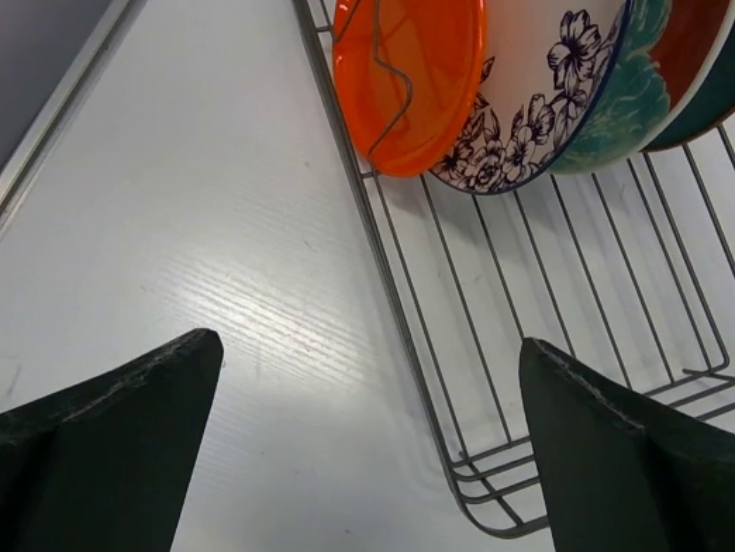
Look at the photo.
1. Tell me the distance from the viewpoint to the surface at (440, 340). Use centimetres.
Around 36.7 centimetres.
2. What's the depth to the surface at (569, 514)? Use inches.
Around 4.2 inches.
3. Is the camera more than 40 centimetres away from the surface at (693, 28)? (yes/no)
No.
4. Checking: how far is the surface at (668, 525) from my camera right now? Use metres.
Around 0.068 metres.
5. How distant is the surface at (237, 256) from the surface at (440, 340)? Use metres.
Around 0.144 metres.
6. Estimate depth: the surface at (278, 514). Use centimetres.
Around 33.6 centimetres.
